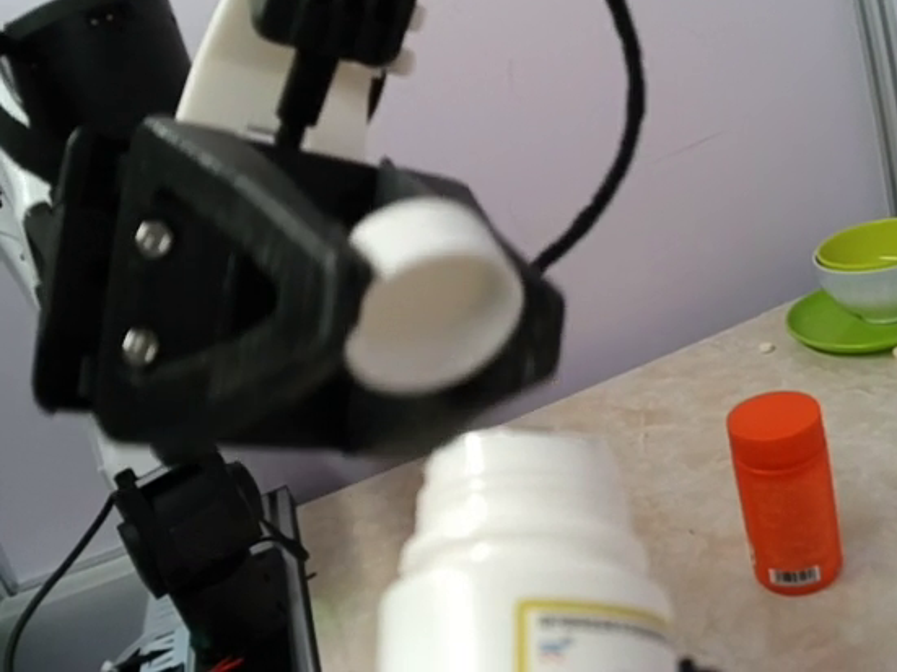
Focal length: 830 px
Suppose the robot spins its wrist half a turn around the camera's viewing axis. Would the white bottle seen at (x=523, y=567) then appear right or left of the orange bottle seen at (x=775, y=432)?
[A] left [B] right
B
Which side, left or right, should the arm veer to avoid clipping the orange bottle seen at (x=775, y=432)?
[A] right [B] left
B
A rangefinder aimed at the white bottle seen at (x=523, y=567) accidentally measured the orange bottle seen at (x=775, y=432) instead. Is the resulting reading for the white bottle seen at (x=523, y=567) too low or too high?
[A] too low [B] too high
B
